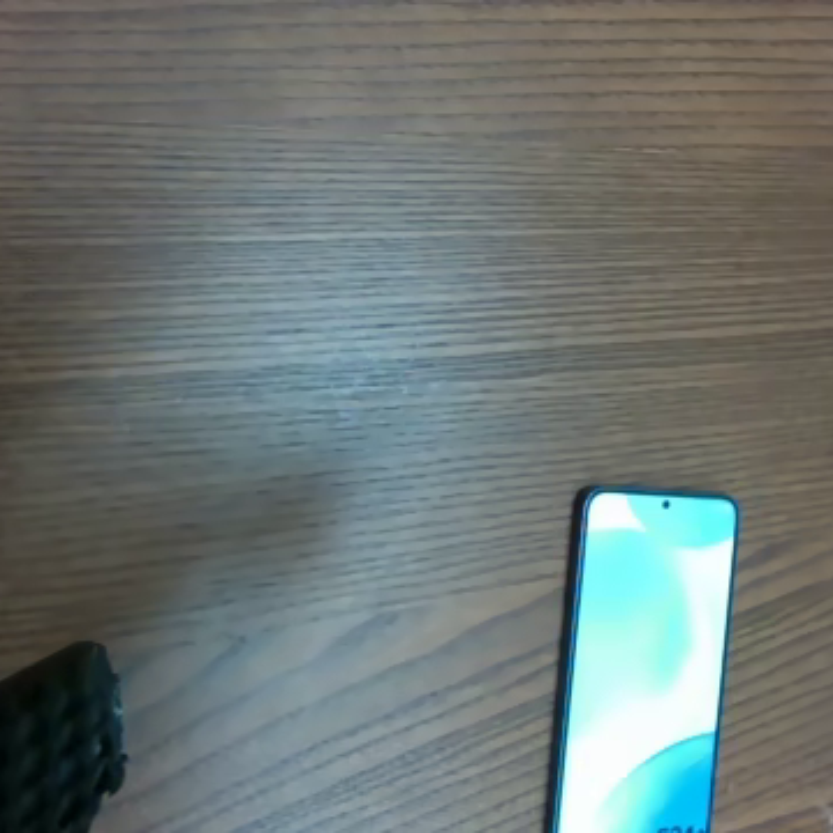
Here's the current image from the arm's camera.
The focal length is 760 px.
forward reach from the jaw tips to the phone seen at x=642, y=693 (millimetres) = 154
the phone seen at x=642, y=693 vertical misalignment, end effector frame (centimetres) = down 16.2
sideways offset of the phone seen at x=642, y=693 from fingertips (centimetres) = right 6.6
